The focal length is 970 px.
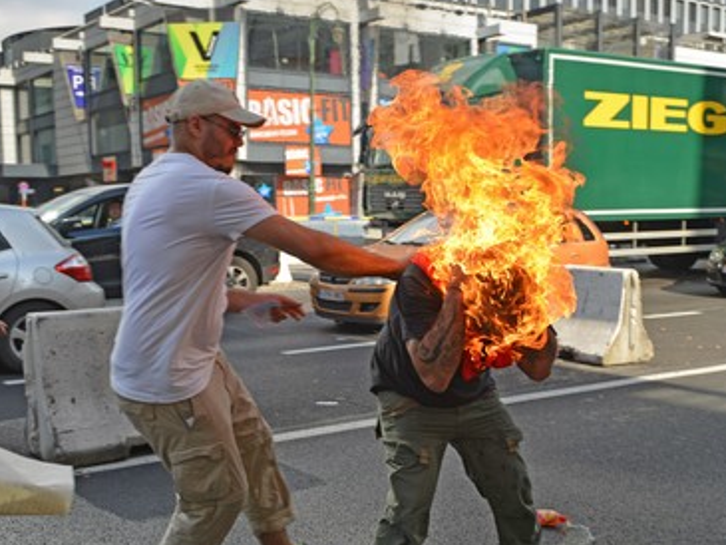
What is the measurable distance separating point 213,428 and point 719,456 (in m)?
3.87

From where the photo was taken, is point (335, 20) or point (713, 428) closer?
point (713, 428)

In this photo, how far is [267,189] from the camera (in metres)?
40.5

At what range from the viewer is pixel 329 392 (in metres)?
8.48

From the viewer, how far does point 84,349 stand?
264 inches

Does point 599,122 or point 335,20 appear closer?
point 599,122

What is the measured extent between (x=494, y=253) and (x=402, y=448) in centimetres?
77

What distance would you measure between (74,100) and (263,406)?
4647 cm

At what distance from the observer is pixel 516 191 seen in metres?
3.43

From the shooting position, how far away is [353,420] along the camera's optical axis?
7354 millimetres

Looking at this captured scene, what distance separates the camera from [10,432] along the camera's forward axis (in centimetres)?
730

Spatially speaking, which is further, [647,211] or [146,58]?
[146,58]

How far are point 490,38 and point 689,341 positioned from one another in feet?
116

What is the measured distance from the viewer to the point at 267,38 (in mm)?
41269

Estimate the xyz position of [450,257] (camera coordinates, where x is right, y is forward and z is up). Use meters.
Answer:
(0.30, 3.30, 0.05)

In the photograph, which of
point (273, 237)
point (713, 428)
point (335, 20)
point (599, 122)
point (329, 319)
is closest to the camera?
point (273, 237)

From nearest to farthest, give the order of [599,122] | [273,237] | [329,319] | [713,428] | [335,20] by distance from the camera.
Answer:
[273,237], [713,428], [329,319], [599,122], [335,20]

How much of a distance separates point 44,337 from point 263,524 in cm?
318

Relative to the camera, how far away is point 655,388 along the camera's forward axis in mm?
8344

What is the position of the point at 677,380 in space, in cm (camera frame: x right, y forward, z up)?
(290, 872, -100)

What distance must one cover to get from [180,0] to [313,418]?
35750 millimetres

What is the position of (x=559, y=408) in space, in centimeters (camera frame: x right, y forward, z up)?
(158, 763, -109)

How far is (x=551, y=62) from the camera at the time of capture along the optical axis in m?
16.7
